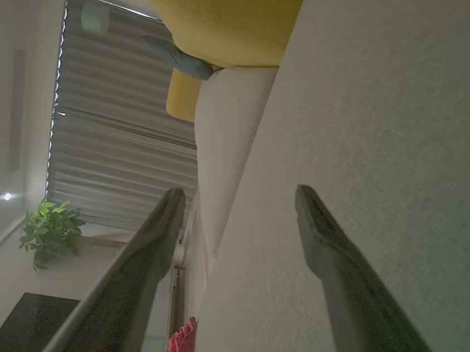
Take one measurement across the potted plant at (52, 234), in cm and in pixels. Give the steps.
Physical size: about 62.5 cm
Edges: (37, 211), (66, 255)
Apparent size = sqrt((66 - 37)^2 + (255 - 211)^2) = 53 px
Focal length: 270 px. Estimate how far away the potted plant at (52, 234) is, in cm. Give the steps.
Depth = focal length * physical size / apparent size = 270 * 62.5 / 53 = 318.4 cm
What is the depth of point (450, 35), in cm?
14.6
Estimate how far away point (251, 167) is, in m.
0.43
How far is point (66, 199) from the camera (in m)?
4.00
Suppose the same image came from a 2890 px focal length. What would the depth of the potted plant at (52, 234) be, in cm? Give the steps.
Depth = focal length * physical size / apparent size = 2890 * 62.5 / 53 = 3408.0 cm
